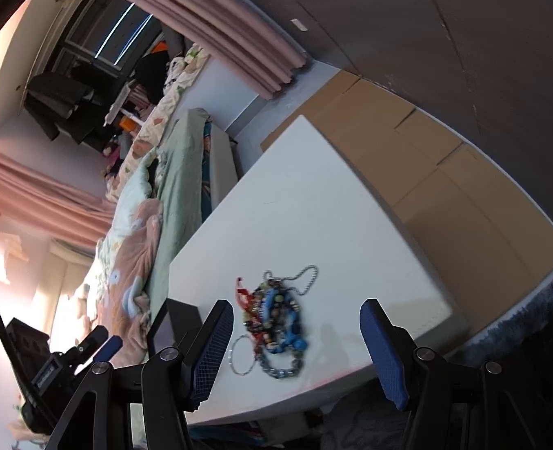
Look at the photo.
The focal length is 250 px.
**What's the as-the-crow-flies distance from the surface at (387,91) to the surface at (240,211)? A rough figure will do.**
About 0.89 m.

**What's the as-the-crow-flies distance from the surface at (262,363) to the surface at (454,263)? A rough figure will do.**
About 0.52 m.

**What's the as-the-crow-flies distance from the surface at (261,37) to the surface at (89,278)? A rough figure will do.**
About 1.99 m.

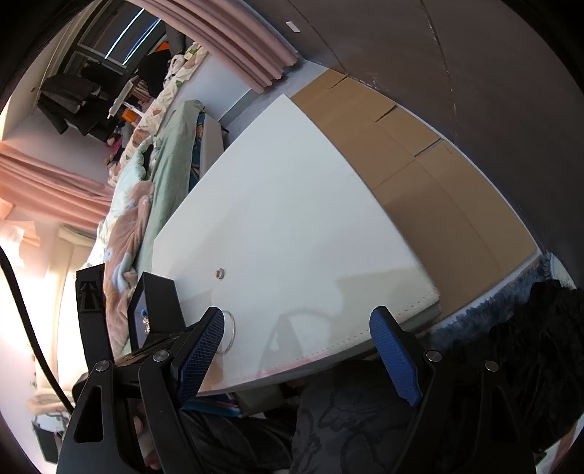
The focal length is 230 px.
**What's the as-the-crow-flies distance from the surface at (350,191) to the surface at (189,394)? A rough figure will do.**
About 0.17 m.

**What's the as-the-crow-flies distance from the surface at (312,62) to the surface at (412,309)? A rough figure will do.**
About 1.74 m.

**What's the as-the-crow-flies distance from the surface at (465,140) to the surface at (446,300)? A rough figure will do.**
About 0.43 m.

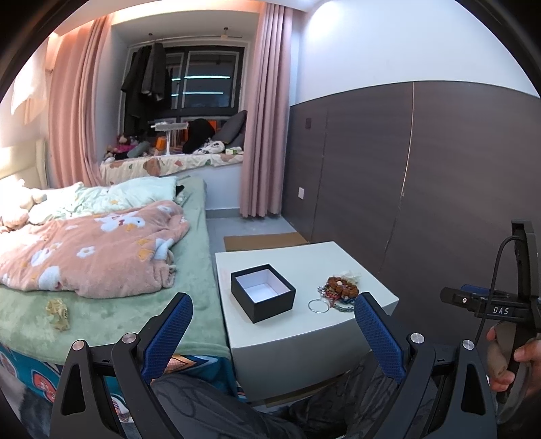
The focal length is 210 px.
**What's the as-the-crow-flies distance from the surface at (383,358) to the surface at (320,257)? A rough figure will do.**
About 0.61 m.

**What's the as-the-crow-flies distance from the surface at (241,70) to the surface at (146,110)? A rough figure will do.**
About 1.43 m.

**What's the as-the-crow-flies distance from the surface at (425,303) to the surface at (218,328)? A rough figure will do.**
About 0.82 m.

